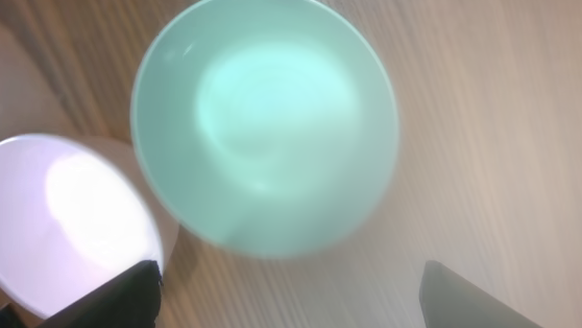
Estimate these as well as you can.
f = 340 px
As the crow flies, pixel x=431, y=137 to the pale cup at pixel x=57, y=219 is 25.4 centimetres.
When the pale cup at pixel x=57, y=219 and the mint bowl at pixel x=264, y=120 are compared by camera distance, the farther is the pale cup.
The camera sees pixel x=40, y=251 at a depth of 22.3 centimetres.
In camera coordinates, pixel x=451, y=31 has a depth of 17.3 centimetres.
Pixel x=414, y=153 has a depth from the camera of 19.4 centimetres.
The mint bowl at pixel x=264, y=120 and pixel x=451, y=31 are 11.1 centimetres apart.
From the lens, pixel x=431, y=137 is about 19.0 centimetres away.
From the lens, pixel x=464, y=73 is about 17.8 centimetres away.
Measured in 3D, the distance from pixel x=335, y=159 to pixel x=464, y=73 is 8.3 centimetres.
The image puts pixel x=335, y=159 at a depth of 19.7 centimetres.
